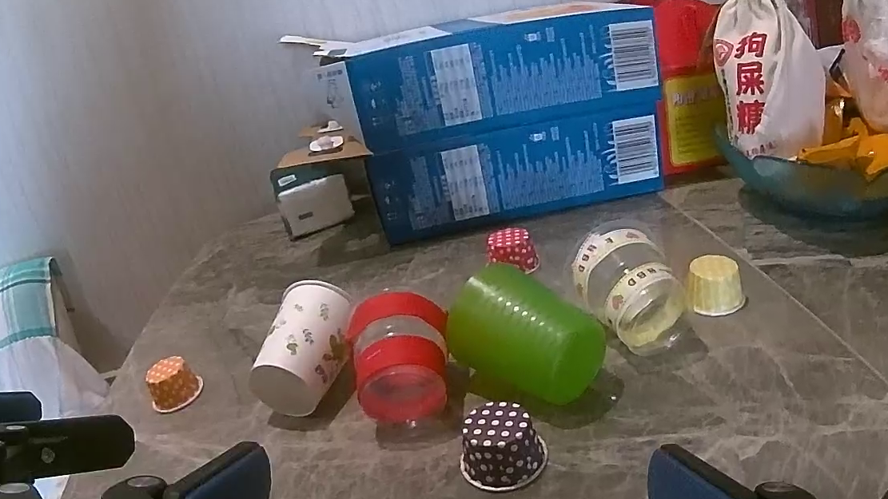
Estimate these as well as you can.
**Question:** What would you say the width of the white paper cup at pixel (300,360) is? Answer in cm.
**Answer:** 5.6

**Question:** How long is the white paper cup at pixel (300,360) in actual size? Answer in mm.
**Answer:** 97

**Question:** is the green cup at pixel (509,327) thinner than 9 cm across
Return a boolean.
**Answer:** true

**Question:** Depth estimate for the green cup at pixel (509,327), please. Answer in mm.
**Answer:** 347

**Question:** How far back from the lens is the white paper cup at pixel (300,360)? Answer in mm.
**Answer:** 380

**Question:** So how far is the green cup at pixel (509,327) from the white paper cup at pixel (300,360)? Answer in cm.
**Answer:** 13.9

